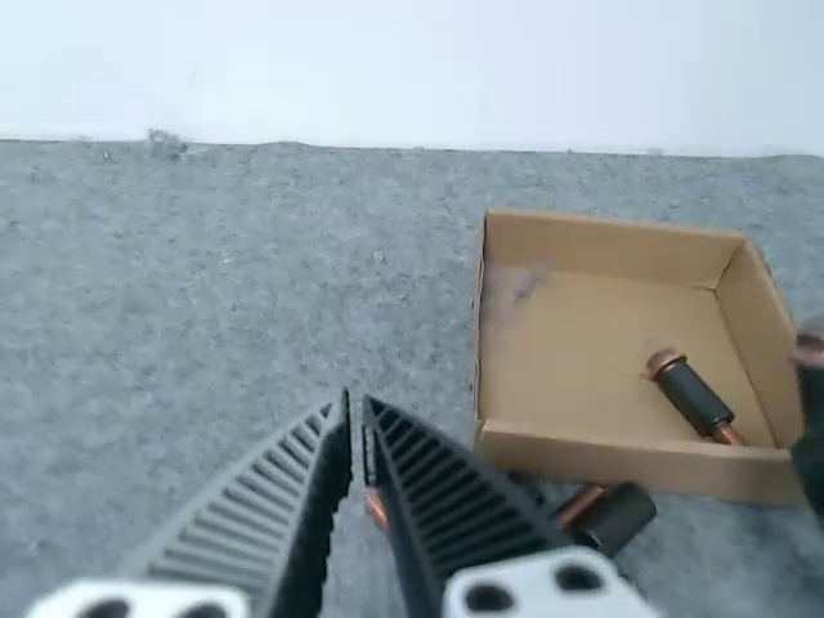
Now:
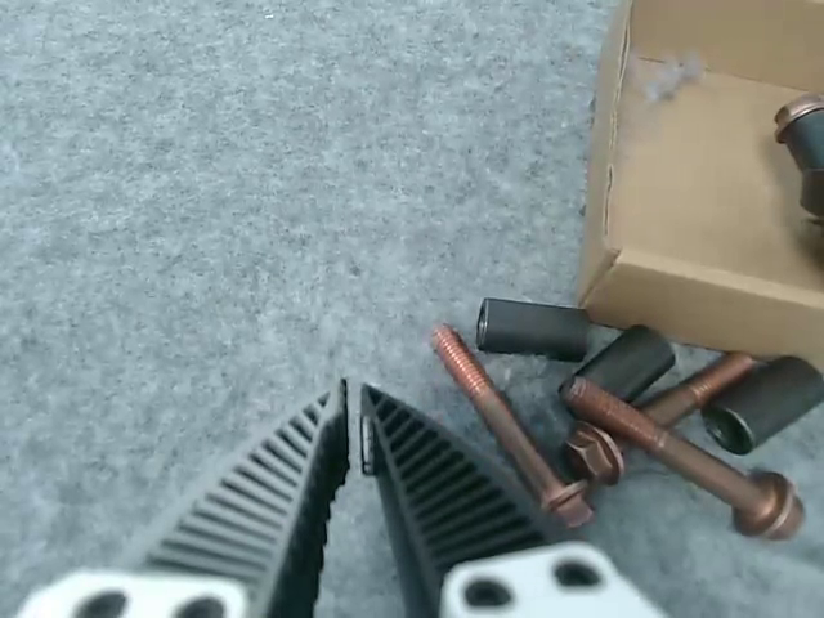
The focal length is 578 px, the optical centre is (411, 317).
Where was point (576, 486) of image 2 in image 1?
hidden
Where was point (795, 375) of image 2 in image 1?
[633, 497]
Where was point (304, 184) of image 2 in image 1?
[259, 389]
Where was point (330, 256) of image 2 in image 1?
hidden
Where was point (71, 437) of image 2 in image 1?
hidden
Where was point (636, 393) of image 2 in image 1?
hidden
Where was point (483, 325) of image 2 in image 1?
hidden
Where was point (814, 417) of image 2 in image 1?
[655, 529]
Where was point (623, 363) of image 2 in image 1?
hidden
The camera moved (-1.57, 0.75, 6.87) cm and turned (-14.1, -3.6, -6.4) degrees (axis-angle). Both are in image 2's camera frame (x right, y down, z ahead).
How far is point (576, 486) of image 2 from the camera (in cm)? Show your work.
Match in image 1: hidden, so can't triangulate
Estimated depth: about 15.8 cm
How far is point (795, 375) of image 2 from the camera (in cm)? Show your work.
Match in image 1: (633, 497)
Lens distortion: small
Corrected for the turn = (633, 497) rotated by (14.1, 3.6, 6.4) degrees = (650, 377)
Disparity in x = 650 - 795 = -145 px
Pixels from centre = 650 - 411 = 239 px
Depth = (focal length * move right - pixels from centre * move ahead) / disparity = (578 * (-1.57) - 239 * 6.87) / (-145) = (-907.46 - 1641.93) / (-145) = -2549.39 / (-145) = 17.6 cm
